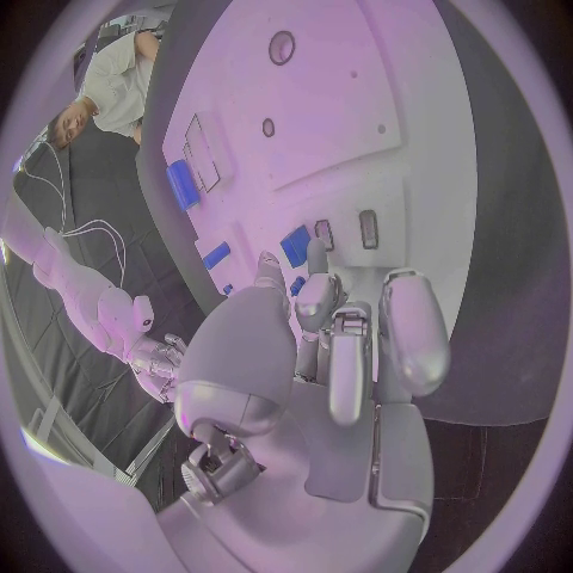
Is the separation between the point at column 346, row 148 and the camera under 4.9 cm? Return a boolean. false
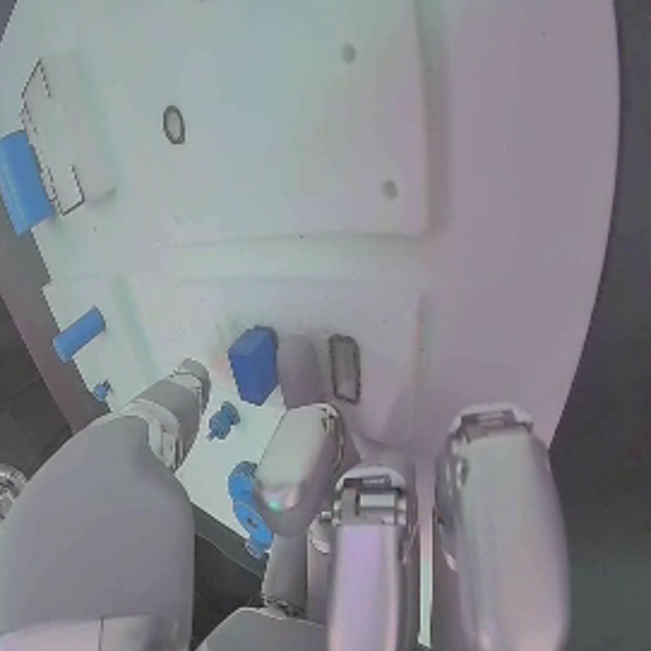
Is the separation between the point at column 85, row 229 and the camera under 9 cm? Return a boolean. false
